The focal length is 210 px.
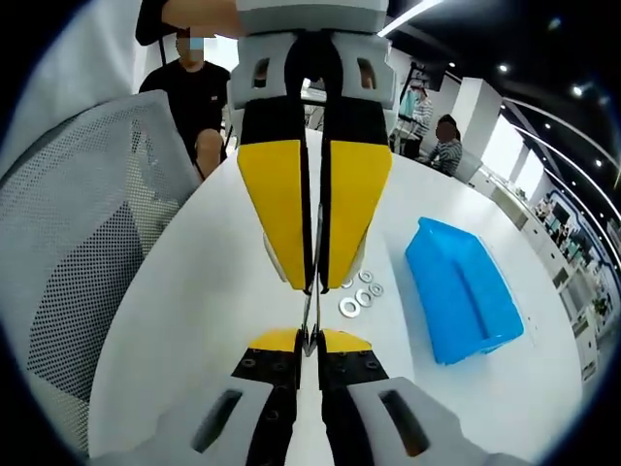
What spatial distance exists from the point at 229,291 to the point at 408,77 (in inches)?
82.21

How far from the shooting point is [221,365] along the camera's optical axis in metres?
0.11

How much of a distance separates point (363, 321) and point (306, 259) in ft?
0.43

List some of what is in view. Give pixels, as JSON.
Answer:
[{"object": "tweezers", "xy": [309, 315]}]

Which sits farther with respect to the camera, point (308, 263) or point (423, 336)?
point (423, 336)

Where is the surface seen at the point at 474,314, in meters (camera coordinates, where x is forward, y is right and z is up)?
(0.188, 0.210, -0.100)

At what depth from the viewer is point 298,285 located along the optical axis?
2.42 inches

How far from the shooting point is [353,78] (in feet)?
0.21

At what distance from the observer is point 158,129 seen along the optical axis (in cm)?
18.0

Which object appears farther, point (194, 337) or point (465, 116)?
point (465, 116)

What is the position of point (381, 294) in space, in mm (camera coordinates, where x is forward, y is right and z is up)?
(191, 70, -58)

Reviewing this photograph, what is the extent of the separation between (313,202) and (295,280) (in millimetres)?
236

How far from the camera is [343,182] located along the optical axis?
0.06 metres

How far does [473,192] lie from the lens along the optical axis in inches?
27.40

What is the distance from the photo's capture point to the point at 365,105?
2.46 inches

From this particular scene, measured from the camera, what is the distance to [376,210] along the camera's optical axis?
31.7cm

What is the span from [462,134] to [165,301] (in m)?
4.46

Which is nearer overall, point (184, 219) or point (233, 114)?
point (233, 114)
